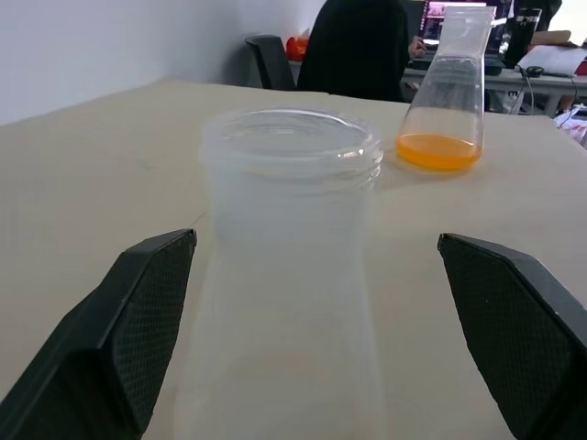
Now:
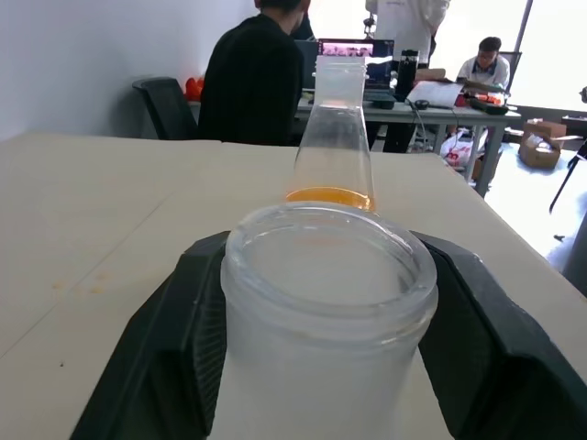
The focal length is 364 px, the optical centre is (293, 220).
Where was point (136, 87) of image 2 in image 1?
[248, 42]
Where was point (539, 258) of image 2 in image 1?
out of view
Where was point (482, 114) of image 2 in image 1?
out of view
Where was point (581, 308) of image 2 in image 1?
out of view
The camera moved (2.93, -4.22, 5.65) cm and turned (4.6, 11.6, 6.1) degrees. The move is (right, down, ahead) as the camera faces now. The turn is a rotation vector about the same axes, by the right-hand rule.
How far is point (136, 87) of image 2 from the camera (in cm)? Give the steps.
In image 1: (248, 42)
Lens distortion: small
Without the rotation = (248, 42) rotated by (-4.6, -11.6, -6.1) degrees = (155, 79)
Parallax in x = 155 - 136 = 19 px
Pixels from centre = 155 - 293 = -138 px
Depth = (focal length · move right - pixels from centre · move ahead) / parallax = (364 · 2.93 - (-138) · 5.65) / 19 = (1066.52 - (-779.7)) / 19 = 1846.22 / 19 = 97.2 cm
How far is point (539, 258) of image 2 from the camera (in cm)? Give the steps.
In image 1: out of view, so can't triangulate
Estimated depth ≈ 34.4 cm
